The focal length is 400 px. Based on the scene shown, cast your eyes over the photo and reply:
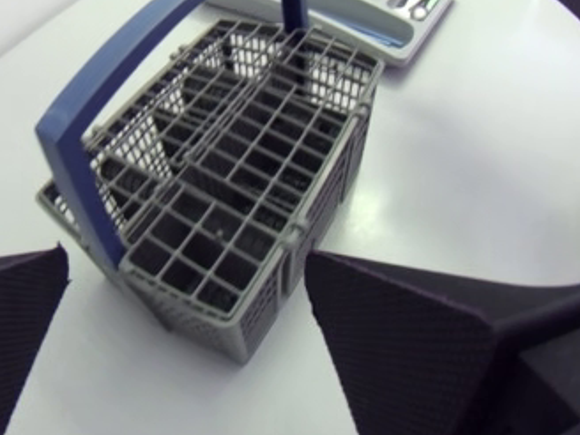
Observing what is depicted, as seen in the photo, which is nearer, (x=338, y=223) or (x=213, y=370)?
(x=213, y=370)

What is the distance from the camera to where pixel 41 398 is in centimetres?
25.0

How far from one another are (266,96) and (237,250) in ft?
0.382

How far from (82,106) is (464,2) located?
651 mm

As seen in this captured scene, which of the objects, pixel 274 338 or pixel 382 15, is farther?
pixel 382 15

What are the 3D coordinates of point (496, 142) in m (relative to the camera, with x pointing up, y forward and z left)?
(0.071, 0.397, -0.232)

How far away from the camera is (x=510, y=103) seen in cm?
43.0

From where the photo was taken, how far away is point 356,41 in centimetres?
43.2

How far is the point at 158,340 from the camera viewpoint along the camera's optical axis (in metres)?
0.287

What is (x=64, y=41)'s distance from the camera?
50.5 cm

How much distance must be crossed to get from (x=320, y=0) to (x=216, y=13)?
0.513 ft

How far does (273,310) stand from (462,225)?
192 millimetres

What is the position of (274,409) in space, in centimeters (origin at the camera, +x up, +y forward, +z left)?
(-13.7, 26.5, 0.4)

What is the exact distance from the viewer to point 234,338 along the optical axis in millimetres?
201

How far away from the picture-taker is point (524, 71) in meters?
0.464

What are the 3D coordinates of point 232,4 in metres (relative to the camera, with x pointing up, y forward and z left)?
(0.300, 0.506, 0.071)

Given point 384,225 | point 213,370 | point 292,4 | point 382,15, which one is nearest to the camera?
point 292,4

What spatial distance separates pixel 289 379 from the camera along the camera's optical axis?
10.90 inches

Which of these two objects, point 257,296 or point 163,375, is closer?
point 257,296

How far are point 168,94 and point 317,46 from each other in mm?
115

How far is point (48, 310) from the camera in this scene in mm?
85

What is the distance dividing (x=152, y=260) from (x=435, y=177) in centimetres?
28.2

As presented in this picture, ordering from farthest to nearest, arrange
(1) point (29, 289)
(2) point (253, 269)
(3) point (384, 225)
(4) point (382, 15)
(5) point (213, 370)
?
(4) point (382, 15), (3) point (384, 225), (5) point (213, 370), (2) point (253, 269), (1) point (29, 289)
